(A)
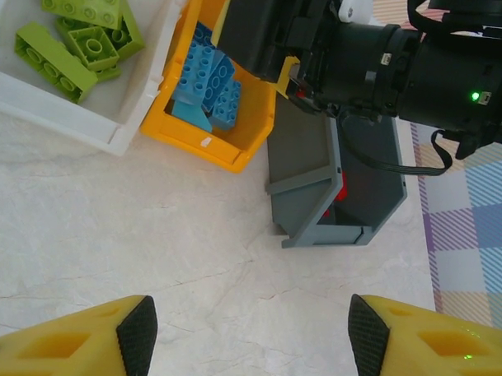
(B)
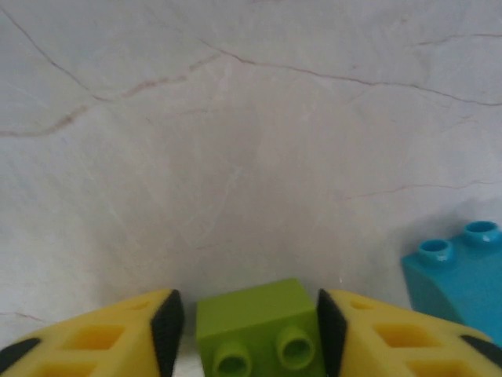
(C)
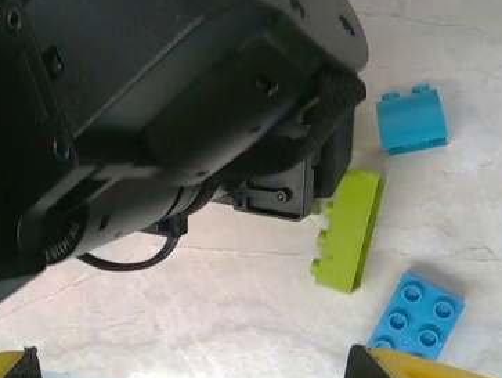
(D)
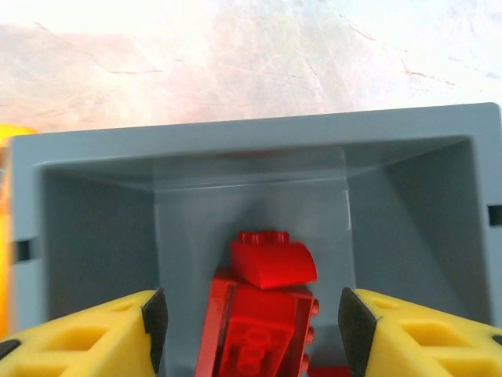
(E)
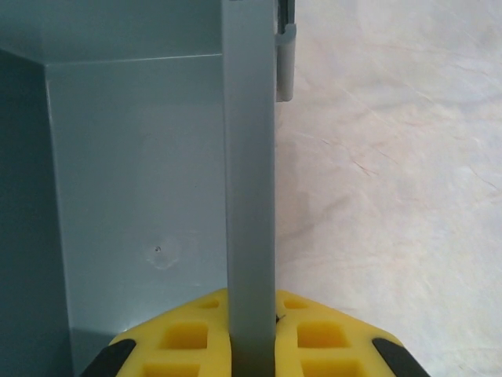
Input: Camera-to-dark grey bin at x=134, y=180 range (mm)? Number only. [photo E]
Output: 189
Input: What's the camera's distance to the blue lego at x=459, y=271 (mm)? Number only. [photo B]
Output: 86
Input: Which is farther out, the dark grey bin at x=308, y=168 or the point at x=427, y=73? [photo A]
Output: dark grey bin at x=308, y=168
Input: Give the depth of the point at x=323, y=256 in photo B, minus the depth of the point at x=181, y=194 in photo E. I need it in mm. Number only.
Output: -92
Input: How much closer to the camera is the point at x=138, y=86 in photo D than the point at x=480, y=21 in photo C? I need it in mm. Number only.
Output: 96
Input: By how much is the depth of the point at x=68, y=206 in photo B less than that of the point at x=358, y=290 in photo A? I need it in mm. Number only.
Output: 426
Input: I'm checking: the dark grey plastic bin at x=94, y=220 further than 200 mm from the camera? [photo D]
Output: No
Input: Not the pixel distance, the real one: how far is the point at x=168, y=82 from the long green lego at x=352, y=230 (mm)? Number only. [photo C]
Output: 196
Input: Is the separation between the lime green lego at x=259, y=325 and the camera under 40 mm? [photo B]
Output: No
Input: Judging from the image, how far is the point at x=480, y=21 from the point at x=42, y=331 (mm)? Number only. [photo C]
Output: 348
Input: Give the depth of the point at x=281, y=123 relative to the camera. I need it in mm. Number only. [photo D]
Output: 93
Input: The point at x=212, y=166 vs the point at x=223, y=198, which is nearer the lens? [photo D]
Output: point at x=212, y=166
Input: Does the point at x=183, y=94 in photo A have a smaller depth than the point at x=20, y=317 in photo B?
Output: No
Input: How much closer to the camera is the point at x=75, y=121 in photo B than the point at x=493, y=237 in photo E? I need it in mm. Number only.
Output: 99
